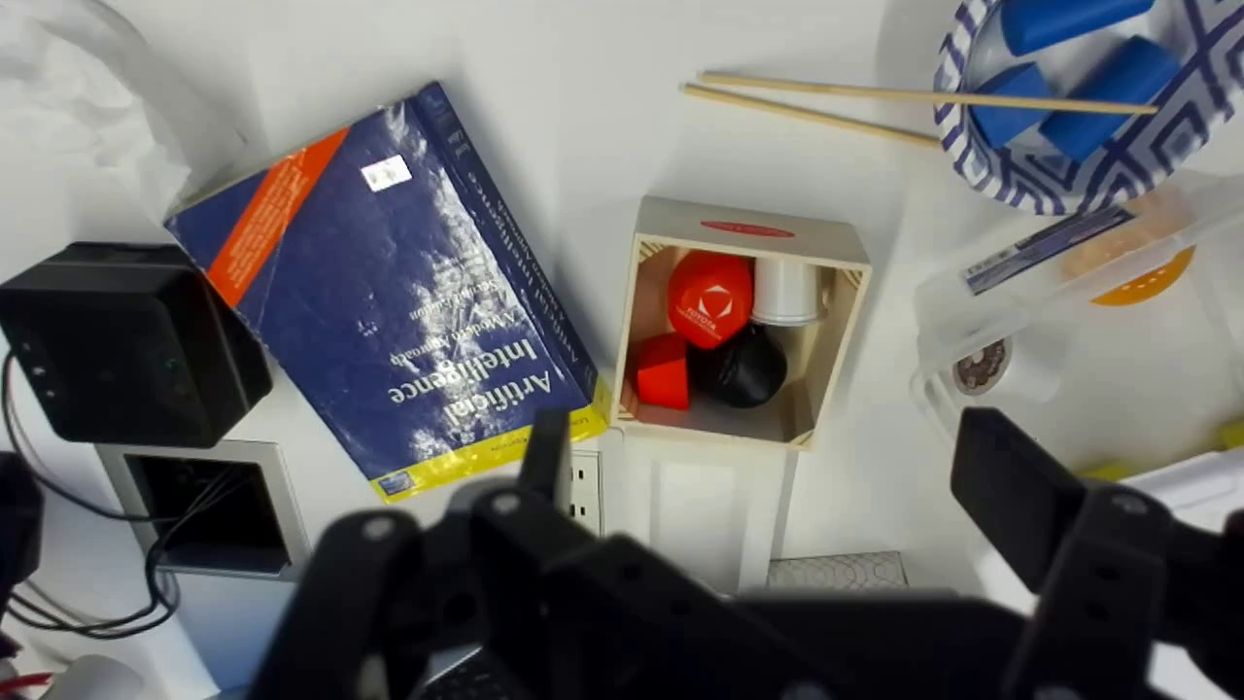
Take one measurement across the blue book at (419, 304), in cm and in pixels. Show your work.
Physical size: about 17.9 cm
Edge pixels: (289, 376), (528, 245)
Size in pixels = sqrt((528 - 289)^2 + (376 - 245)^2) = 273 px
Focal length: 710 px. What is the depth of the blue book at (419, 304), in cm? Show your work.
Depth = focal length * physical size / size in pixels = 710 * 17.9 / 273 = 46.6 cm
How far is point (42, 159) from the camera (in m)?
0.439
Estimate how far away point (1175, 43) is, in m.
0.357
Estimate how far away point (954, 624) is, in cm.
9.1
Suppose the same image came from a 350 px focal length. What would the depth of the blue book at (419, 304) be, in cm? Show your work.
Depth = focal length * physical size / size in pixels = 350 * 17.9 / 273 = 22.9 cm
